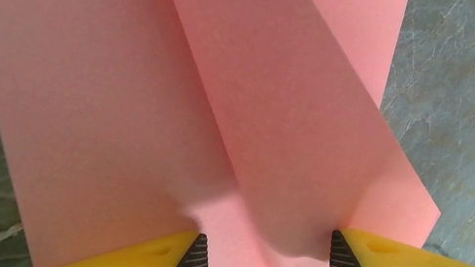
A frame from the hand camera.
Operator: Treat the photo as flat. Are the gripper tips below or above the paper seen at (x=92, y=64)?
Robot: Below
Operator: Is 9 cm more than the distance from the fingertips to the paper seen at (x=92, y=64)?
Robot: Yes
